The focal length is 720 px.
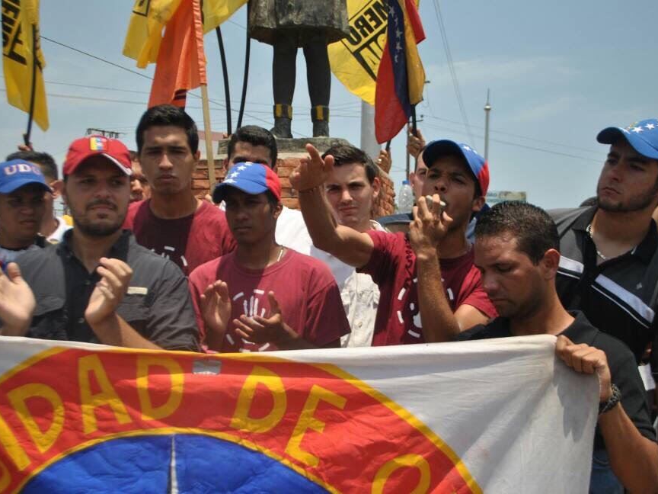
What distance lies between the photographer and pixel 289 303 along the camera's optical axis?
116 inches

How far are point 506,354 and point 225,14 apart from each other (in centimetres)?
475

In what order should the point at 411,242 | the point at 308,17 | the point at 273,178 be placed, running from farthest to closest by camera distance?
the point at 308,17 > the point at 273,178 > the point at 411,242

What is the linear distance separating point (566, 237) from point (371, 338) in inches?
43.4

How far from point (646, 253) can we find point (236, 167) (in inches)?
68.6

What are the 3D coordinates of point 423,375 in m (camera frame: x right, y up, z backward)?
(0.30, -0.41, -2.32)

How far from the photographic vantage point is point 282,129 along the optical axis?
6.64 m

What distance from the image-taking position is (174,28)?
5.49 meters

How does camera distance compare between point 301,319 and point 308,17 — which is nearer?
point 301,319

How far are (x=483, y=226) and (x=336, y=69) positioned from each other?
180 inches

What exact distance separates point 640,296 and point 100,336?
1.91 meters

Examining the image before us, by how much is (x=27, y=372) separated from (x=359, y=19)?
5455 mm

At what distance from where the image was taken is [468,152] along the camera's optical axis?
300cm

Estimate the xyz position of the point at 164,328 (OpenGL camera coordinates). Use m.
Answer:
(-0.57, -0.28, -2.50)

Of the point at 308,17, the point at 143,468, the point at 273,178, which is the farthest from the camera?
the point at 308,17

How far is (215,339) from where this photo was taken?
2814 mm

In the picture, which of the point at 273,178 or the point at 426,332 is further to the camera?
the point at 273,178

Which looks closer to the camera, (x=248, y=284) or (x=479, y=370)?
(x=479, y=370)

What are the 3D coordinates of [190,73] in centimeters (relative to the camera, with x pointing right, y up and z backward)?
(-103, 129, -537)

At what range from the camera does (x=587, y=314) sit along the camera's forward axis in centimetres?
271

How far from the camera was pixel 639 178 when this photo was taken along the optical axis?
2.83m

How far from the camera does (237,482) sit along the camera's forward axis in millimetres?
2218

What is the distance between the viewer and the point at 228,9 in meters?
6.17
